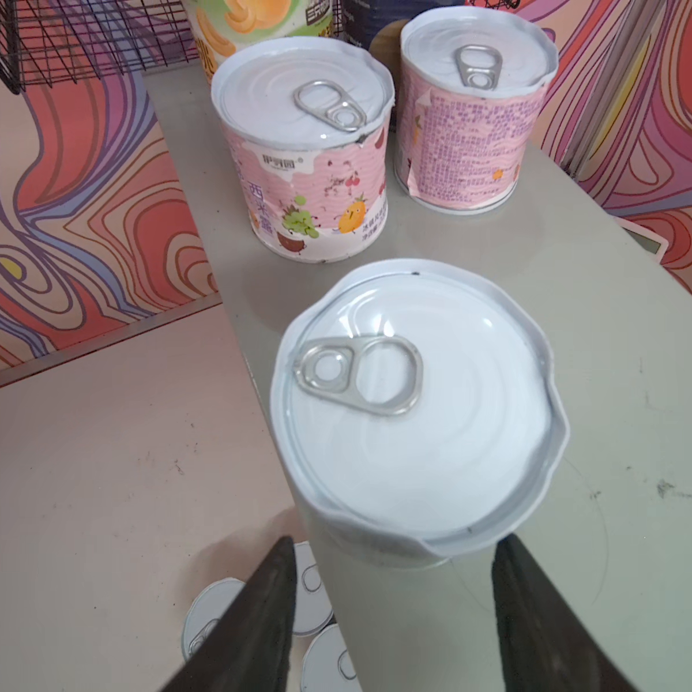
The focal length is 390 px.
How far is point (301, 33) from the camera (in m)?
0.19
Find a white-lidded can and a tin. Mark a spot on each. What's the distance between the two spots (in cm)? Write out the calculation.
White-lidded can: at (421, 426), depth ≈ 10.4 cm
Tin: at (478, 59), depth ≈ 18.1 cm
Difference in the image plane ≈ 14.8 cm
Depth difference = 18.1 − 10.4 = 7.7 cm
Total distance = √(difference in the image plane² + depth difference²) = √(14.8² + 7.7²) = 16.7 cm
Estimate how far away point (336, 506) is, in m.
0.09
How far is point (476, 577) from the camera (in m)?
0.13
